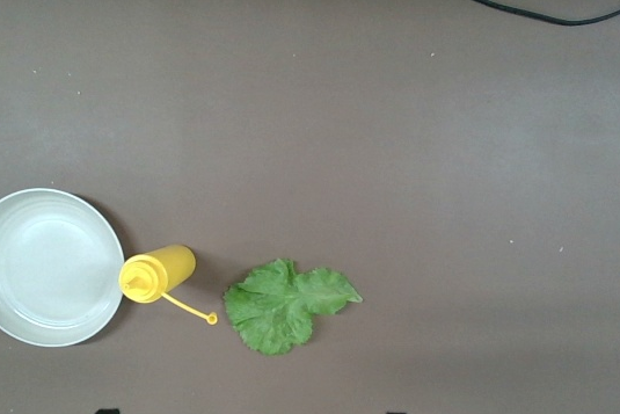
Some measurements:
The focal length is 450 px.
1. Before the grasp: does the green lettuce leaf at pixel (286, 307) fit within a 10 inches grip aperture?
Yes
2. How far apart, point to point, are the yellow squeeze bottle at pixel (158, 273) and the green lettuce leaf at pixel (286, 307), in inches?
About 7.4 inches.
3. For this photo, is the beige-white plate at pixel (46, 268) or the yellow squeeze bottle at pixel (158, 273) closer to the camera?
The yellow squeeze bottle is closest.
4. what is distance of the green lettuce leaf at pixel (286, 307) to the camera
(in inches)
Estimated at 22.1 inches.
